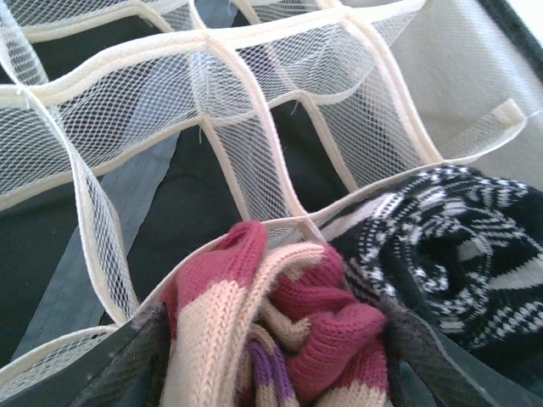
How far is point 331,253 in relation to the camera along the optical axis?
90 mm

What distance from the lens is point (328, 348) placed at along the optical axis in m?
0.078

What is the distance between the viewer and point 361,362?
8.1 cm

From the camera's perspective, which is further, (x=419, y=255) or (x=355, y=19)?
(x=355, y=19)

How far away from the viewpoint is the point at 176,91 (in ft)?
0.522

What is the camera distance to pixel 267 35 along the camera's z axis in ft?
0.452

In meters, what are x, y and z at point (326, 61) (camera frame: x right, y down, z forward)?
(0.029, -0.075, 0.173)

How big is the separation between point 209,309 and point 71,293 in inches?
4.77

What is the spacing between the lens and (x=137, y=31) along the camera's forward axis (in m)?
0.207

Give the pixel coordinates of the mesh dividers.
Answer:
(255,144)

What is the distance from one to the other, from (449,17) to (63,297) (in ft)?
0.748

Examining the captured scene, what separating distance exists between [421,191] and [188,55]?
0.106 meters

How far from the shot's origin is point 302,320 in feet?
0.276

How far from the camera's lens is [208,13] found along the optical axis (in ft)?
0.732

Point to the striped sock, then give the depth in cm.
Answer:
[450, 246], 13.2 cm

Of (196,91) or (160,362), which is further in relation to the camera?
(196,91)

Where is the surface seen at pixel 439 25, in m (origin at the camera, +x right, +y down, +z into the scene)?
(0.085, -0.090, 0.164)

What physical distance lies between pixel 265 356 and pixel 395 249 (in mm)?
56

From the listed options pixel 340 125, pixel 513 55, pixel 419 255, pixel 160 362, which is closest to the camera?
pixel 160 362

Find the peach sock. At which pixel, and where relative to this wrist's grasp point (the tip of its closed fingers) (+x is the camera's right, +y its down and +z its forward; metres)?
[297, 322], offset (0.006, -0.003, -0.011)
